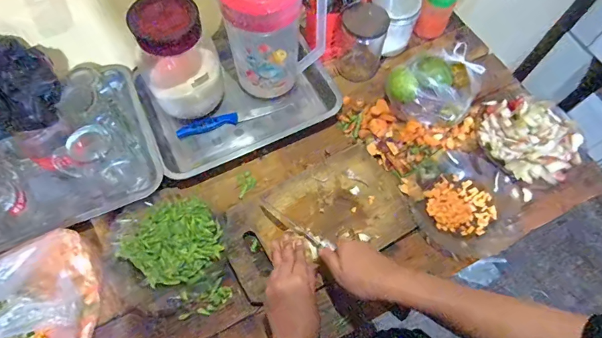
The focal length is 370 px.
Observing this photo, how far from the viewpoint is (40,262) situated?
517mm

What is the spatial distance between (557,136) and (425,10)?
344 millimetres

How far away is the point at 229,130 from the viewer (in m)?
0.697

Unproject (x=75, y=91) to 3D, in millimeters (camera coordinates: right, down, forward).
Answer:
(-349, -119, 574)

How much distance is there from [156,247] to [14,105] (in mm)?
279

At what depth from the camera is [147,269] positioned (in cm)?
56.4

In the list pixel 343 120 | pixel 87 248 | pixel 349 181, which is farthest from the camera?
pixel 343 120

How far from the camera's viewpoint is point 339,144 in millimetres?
691

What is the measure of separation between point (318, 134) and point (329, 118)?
0.039 m

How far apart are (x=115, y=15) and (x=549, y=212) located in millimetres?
800

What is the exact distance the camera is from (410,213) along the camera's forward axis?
61.1cm

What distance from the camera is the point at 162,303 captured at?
21.67 inches

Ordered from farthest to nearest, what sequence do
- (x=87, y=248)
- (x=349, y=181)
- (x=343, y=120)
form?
1. (x=343, y=120)
2. (x=349, y=181)
3. (x=87, y=248)

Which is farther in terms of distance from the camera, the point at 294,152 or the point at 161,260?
the point at 294,152

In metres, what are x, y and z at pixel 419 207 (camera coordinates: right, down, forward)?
(0.199, 0.064, 0.624)

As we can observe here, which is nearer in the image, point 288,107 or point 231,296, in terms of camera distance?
point 231,296

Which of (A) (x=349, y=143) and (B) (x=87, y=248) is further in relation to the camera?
(A) (x=349, y=143)

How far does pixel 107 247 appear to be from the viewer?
0.577 meters

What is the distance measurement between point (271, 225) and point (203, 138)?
0.217 metres

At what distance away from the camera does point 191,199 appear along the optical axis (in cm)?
60.5

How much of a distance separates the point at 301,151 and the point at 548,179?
1.391 ft

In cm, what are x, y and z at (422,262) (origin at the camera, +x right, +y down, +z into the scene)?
(19.1, 14.7, 58.5)

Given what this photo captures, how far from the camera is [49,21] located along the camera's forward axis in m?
0.577
